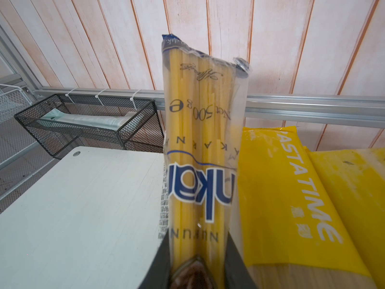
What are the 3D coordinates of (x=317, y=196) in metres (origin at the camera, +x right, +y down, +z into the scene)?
(0.107, 0.042, 0.139)

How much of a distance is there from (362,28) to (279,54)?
95 mm

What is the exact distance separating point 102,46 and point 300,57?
1.302ft

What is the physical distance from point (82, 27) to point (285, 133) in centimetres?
44.7

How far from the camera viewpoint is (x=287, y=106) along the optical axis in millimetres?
254

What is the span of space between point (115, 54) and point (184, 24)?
0.18m

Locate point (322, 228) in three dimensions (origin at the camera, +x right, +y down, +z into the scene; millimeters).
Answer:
(97, 59, 121)

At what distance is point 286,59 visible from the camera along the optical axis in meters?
0.25

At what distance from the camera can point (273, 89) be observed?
28.7cm

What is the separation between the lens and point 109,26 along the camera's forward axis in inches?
12.89

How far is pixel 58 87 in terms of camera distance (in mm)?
495

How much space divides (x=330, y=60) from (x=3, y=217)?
49.4 cm

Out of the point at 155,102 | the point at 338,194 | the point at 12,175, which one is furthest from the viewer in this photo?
the point at 12,175

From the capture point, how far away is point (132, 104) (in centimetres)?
35.6

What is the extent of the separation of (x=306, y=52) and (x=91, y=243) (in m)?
0.36

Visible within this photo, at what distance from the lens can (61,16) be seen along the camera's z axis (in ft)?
1.15

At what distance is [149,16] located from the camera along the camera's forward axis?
0.29 metres

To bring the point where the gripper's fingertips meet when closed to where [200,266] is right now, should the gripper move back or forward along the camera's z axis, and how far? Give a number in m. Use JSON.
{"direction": "back", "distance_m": 0.034}

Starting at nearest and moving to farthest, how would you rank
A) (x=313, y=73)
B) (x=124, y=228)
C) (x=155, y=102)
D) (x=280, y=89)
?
(x=124, y=228) < (x=313, y=73) < (x=280, y=89) < (x=155, y=102)

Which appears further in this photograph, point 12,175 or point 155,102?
point 12,175

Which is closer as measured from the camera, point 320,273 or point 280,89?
point 320,273

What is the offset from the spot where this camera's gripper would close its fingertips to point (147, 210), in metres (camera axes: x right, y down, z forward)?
(-0.050, 0.022, 0.091)

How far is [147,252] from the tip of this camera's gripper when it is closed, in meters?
0.09

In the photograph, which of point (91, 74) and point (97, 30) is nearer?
point (97, 30)

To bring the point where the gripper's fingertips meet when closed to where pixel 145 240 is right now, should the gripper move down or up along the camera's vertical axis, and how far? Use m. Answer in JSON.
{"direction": "down", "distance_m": 0.041}

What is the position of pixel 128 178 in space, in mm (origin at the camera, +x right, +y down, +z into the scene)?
(-89, 44, 227)

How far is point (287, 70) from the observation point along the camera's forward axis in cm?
26.2
